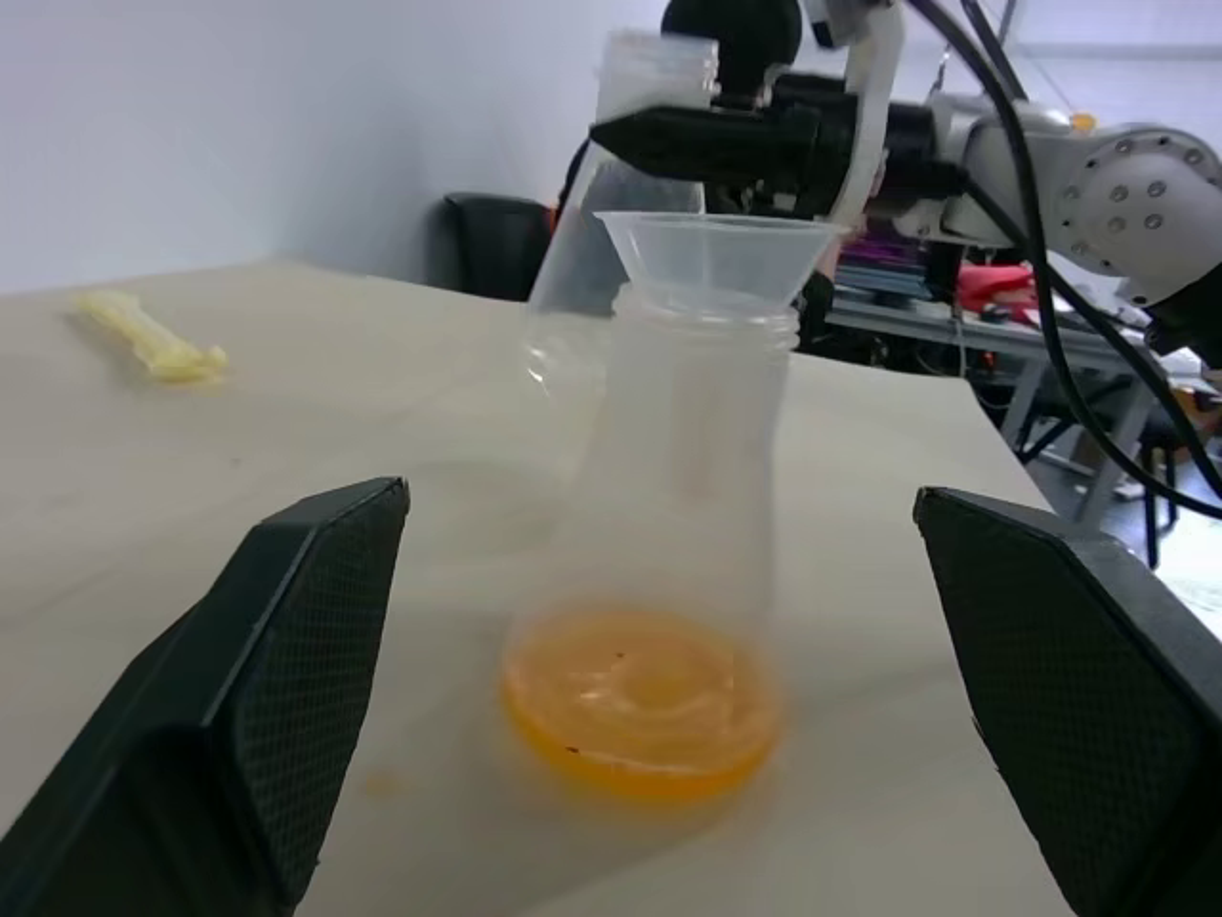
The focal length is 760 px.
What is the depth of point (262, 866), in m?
0.06
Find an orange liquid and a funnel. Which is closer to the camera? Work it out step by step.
Orange liquid: at (638, 702), depth ≈ 23.4 cm
Funnel: at (753, 272), depth ≈ 17.4 cm
Depths: 17.4 < 23.4
Answer: funnel
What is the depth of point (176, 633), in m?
0.06
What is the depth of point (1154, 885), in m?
0.06
